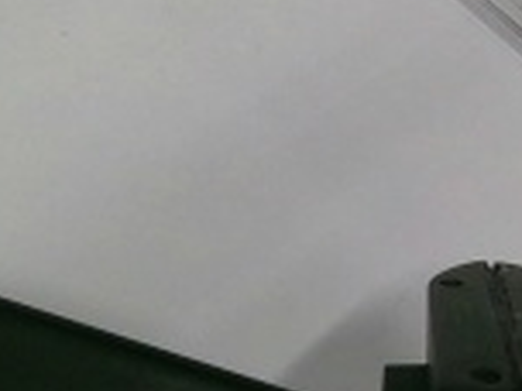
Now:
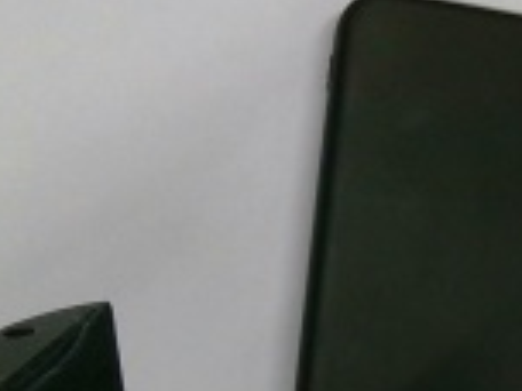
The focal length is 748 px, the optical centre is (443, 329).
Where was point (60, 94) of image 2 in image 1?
out of view
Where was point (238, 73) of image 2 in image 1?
out of view
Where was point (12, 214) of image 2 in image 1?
out of view
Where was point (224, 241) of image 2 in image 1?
out of view
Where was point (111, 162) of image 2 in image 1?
out of view
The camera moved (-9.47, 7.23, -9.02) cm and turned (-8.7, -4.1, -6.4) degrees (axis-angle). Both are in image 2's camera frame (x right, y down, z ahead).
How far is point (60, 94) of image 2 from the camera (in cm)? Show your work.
In image 1: out of view, so can't triangulate
Estimated depth ≈ 16.5 cm
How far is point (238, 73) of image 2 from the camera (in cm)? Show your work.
In image 1: out of view, so can't triangulate
Estimated depth ≈ 17.4 cm
